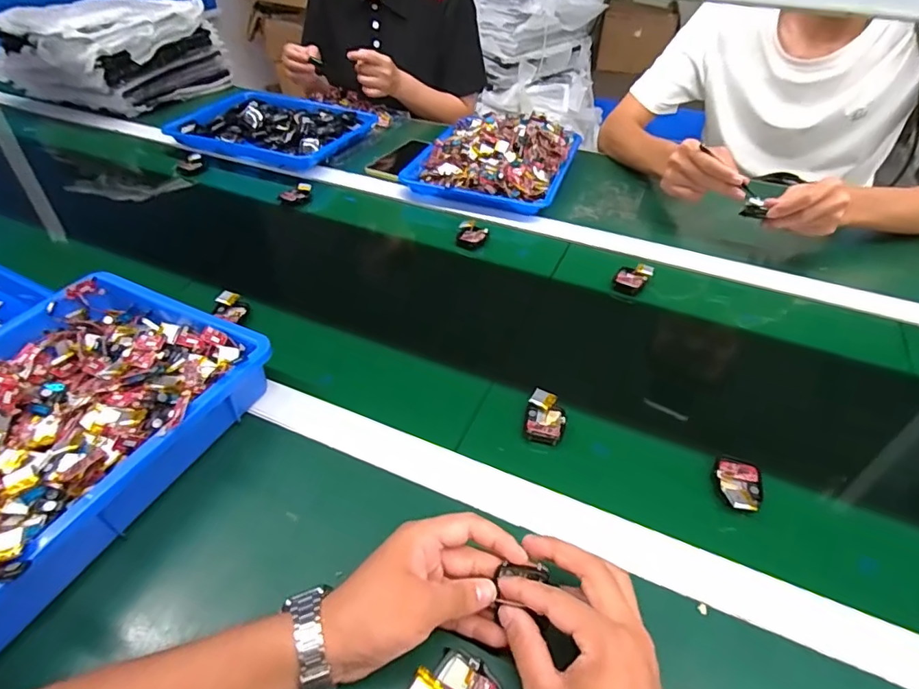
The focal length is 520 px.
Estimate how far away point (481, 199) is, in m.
0.854
